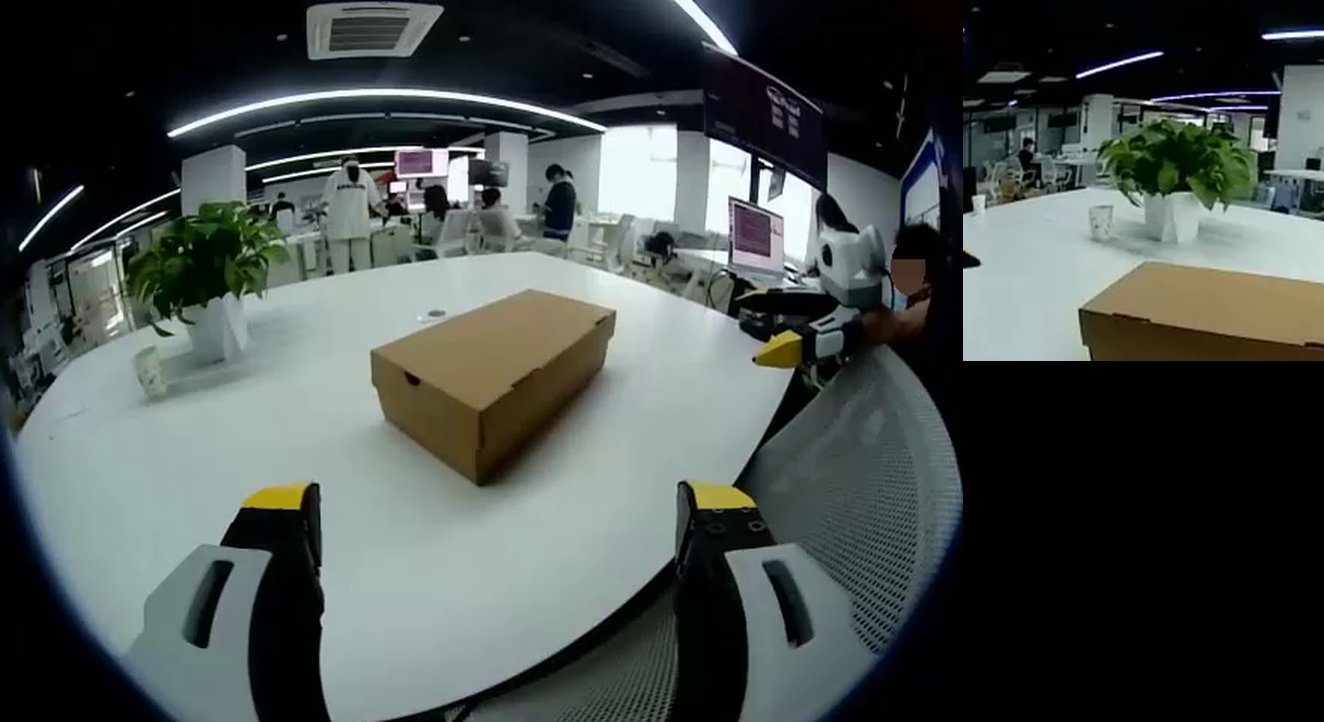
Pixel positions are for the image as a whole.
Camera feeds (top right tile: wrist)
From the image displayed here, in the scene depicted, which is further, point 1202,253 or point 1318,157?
point 1318,157

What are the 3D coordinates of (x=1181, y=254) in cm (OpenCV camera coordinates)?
(8.4, 16.4, 78.0)

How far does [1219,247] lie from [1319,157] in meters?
4.88

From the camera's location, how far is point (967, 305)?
22.56 inches

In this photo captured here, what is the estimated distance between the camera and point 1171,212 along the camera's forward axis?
86.3cm

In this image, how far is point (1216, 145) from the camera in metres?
0.85

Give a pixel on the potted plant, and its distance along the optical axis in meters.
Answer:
[1175,172], 0.780 meters

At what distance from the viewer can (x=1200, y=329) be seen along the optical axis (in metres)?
0.28

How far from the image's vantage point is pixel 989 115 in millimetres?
6772

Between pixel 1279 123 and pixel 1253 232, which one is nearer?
pixel 1253 232

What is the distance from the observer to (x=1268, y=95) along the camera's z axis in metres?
5.88

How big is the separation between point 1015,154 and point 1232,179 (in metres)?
6.64

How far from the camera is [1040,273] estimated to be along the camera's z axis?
0.72 m

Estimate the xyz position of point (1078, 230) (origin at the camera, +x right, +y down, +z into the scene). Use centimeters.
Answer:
(-20.0, 13.8, 106.8)

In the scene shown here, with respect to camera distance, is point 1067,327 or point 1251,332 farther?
point 1067,327

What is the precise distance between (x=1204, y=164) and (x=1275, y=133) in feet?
17.73

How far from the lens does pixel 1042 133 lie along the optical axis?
709.1 cm

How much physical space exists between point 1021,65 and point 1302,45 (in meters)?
4.50
